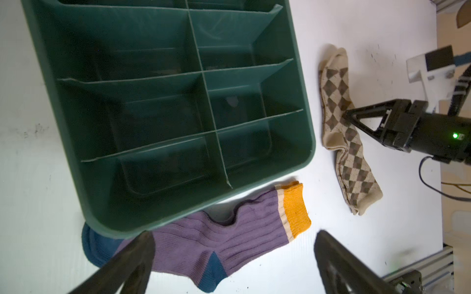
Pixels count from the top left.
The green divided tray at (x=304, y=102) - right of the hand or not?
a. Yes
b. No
a
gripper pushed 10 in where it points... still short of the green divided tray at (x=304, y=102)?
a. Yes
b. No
b
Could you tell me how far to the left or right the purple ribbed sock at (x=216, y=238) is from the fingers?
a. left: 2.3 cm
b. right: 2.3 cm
a
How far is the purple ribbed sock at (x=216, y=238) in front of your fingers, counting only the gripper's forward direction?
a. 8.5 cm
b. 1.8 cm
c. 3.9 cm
a
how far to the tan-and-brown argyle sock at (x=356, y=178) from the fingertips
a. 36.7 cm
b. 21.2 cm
a
